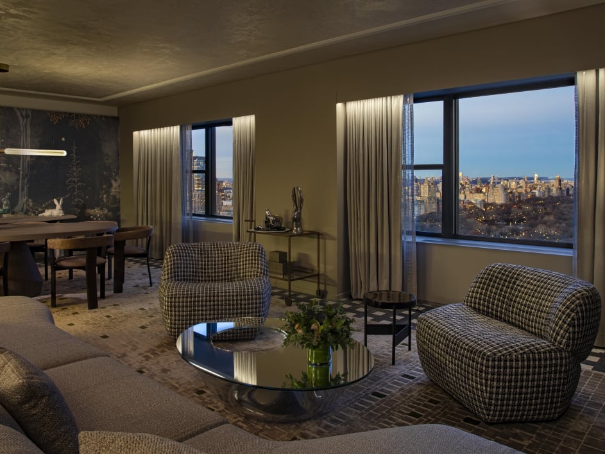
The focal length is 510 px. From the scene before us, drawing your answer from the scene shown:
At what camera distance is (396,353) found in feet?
13.3

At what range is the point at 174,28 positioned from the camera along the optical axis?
4.78 m

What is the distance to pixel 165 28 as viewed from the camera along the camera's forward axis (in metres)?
4.79

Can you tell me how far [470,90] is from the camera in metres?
5.37

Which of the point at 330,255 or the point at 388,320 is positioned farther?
the point at 330,255

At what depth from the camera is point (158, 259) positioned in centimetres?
876

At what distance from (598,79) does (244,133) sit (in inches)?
176

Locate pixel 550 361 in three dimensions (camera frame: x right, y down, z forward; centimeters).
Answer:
(136, 74, 280)

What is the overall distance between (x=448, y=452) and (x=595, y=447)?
129 centimetres

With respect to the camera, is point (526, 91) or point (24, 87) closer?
point (526, 91)

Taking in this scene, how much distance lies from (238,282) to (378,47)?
286cm

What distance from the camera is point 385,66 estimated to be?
17.8 feet

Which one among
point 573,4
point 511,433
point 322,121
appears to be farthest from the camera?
point 322,121

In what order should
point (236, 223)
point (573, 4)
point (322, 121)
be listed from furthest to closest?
point (236, 223), point (322, 121), point (573, 4)

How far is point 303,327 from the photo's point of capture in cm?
274

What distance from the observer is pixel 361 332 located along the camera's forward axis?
4.60 metres

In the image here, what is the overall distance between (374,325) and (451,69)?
2.66 metres

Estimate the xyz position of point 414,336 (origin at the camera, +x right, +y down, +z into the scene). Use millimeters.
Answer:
(992, 963, 4514)

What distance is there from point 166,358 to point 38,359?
1411 millimetres

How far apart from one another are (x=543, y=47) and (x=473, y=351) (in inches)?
113

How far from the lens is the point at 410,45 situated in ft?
17.1

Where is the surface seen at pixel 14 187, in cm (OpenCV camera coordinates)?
(-469, -64, 836)
